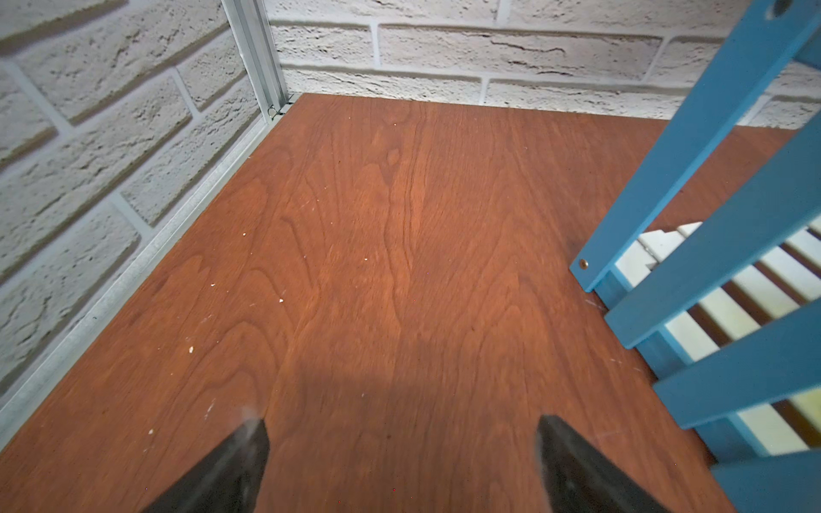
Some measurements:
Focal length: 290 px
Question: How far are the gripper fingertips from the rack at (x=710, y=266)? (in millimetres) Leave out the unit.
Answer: 142

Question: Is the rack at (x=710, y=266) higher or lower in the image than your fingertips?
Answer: higher

